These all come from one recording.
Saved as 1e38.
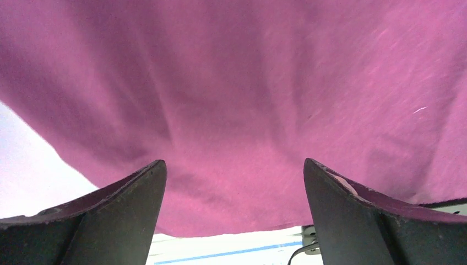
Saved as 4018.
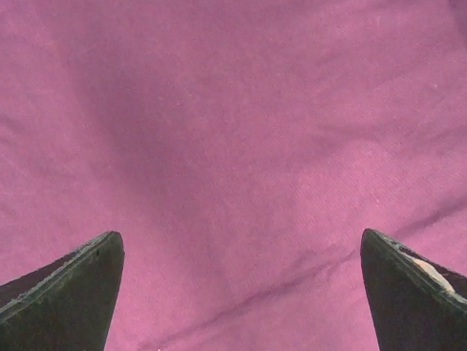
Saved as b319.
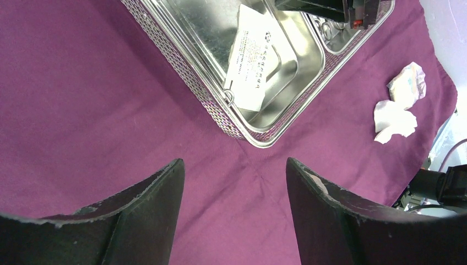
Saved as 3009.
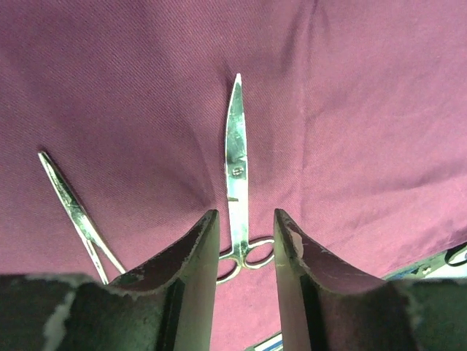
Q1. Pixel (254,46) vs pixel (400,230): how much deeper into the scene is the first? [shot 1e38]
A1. 6.6 centimetres

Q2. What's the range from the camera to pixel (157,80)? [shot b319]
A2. 26.2 centimetres

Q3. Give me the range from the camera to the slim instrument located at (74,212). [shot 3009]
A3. 12.3 centimetres

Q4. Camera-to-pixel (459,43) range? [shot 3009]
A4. 14.8 centimetres

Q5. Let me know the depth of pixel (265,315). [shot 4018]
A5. 27.2 centimetres

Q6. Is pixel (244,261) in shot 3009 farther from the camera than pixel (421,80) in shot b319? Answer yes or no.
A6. no

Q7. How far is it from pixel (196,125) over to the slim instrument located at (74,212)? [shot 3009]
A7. 5.7 centimetres

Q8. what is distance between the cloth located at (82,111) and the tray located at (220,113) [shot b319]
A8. 13.4 centimetres

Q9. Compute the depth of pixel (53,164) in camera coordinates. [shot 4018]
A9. 24.6 centimetres

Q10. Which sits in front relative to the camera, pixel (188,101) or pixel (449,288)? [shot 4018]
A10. pixel (449,288)

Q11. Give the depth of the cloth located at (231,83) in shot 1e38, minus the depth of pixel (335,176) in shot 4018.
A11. -12.5 centimetres

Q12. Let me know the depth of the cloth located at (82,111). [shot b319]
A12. 23.0 centimetres

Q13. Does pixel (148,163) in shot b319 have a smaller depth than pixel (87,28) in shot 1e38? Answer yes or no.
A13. no

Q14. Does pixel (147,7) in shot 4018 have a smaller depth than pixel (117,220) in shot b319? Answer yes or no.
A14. no

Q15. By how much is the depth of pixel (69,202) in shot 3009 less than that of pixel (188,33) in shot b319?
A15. 15.0 centimetres

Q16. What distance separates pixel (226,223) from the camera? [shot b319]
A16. 31.7 centimetres

